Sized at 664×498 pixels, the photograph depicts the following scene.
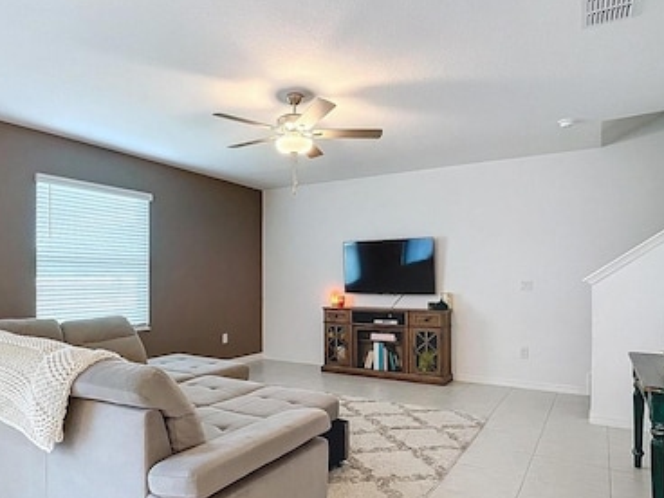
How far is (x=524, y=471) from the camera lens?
2.86 meters

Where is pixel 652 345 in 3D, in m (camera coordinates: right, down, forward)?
(2.35, 0.73, 3.68)

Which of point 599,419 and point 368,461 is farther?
point 599,419

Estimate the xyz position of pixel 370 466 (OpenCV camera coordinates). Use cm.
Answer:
(23, 135, 287)

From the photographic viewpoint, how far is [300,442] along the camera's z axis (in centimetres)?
198

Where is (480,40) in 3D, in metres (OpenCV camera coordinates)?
(0.78, -1.10, 2.70)

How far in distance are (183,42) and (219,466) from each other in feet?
7.03

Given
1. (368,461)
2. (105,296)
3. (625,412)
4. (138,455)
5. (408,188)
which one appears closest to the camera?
(138,455)

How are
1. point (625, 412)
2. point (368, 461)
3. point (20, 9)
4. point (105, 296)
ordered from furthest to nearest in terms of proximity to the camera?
point (105, 296), point (625, 412), point (368, 461), point (20, 9)

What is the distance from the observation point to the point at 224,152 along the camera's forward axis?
185 inches

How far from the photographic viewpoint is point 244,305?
637 cm

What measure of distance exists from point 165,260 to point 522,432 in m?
3.87

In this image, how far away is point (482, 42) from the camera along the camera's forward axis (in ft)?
8.93

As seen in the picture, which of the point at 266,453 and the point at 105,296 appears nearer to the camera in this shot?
the point at 266,453

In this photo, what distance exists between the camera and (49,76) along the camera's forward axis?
2936mm

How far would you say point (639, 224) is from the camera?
186 inches

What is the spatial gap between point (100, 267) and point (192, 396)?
7.75ft

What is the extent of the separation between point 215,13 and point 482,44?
1.43 meters

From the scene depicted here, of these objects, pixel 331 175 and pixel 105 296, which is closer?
pixel 105 296

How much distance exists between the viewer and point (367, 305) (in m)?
5.93

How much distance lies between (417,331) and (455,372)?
0.66 meters

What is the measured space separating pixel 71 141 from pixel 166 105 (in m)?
1.46

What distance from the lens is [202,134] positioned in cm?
411
